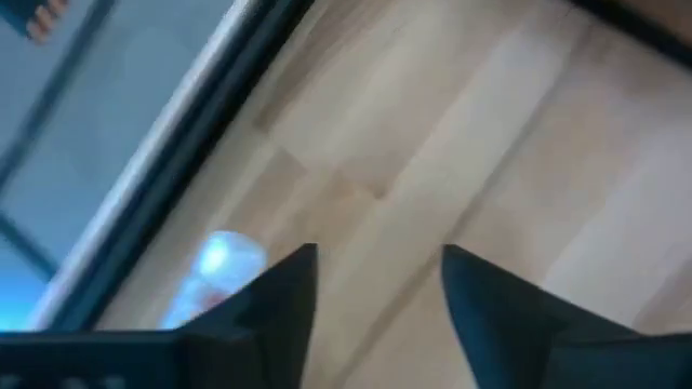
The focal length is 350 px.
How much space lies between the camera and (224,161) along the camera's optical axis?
201 mm

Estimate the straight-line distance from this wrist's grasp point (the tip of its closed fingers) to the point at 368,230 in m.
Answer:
0.075

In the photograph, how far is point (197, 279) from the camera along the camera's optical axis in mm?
202

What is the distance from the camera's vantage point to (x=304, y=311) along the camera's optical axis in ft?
0.282

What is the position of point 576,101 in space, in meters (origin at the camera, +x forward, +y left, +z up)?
(0.166, -0.109, 0.046)

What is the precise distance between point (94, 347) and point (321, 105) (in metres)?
0.169

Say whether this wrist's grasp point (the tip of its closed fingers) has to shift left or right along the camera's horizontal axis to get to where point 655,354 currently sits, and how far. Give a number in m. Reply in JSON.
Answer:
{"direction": "right", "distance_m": 0.025}

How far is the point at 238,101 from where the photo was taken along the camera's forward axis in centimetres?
20.0

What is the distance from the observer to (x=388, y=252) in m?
0.183

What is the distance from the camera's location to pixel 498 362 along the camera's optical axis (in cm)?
7.3

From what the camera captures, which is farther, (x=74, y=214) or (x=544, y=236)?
(x=74, y=214)

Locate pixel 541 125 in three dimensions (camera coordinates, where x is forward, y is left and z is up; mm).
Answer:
(169, -93, 35)

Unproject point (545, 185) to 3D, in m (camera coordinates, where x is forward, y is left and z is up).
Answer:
(0.168, -0.095, 0.006)

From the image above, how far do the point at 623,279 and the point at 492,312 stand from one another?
13.1cm

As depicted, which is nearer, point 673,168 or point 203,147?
point 673,168

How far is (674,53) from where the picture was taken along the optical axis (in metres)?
0.158

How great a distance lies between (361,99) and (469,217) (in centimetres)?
8.3

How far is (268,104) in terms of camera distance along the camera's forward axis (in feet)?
0.644

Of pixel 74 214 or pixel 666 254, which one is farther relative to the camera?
pixel 74 214

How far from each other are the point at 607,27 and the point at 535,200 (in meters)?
0.088

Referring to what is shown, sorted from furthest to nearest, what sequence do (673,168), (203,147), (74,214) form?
(74,214) → (203,147) → (673,168)

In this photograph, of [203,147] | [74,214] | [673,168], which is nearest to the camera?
[673,168]

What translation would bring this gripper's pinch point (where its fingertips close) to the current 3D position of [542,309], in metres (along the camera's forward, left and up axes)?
(-0.045, -0.026, -0.002)

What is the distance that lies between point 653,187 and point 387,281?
13.2 centimetres

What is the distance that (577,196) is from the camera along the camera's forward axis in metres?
0.166

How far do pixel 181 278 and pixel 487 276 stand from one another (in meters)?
0.184

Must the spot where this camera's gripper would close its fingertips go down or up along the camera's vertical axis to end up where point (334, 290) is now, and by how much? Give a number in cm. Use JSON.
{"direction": "down", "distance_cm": 3.1}
